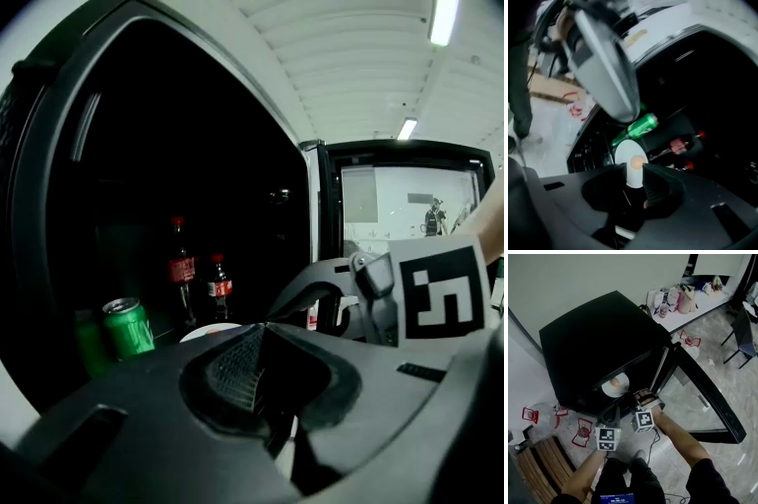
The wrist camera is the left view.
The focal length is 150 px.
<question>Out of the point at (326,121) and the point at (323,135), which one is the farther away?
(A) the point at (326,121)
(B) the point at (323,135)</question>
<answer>B</answer>
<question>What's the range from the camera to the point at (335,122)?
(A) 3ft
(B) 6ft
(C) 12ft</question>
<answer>B</answer>
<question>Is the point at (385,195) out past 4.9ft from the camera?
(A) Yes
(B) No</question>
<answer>A</answer>
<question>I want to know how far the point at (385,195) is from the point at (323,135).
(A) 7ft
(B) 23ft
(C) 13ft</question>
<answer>A</answer>
